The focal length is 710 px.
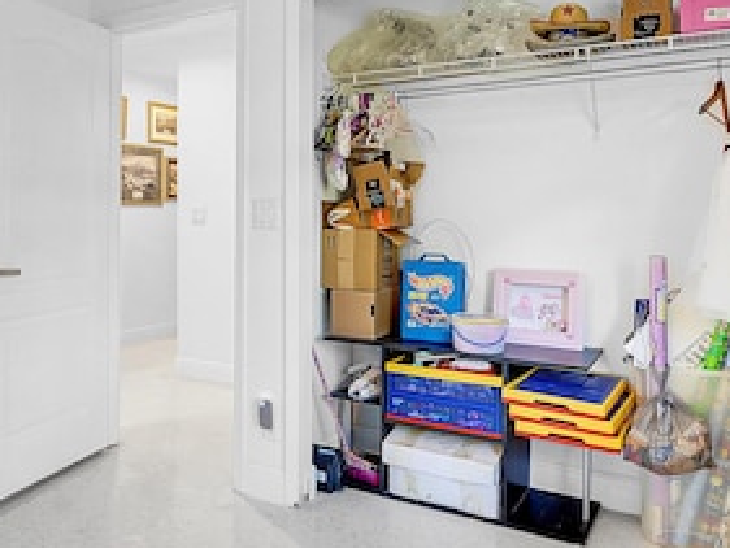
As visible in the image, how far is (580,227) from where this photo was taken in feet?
9.71

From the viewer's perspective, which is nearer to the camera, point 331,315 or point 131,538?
point 131,538

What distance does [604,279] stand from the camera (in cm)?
293

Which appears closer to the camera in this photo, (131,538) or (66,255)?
(131,538)

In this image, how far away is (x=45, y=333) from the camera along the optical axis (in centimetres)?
290

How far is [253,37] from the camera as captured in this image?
9.20ft

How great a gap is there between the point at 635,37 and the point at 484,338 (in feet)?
3.93

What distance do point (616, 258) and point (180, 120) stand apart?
3263 mm

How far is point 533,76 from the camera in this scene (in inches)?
115

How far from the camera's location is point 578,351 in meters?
2.89

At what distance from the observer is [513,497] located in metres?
2.97

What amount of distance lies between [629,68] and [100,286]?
2453mm

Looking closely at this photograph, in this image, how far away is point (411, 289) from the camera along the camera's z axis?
9.96 feet

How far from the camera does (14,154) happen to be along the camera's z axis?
266 centimetres

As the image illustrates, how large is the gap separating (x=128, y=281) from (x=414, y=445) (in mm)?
3818

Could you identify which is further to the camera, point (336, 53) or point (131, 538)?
point (336, 53)

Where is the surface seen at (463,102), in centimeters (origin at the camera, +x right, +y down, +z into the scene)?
(41, -76, 311)

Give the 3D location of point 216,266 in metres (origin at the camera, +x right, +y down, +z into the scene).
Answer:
(-1.05, -0.07, 4.85)

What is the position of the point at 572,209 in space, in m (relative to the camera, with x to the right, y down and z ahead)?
(0.81, -0.28, 2.97)

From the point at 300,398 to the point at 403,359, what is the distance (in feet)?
1.49

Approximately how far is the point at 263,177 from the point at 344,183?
1.09 ft
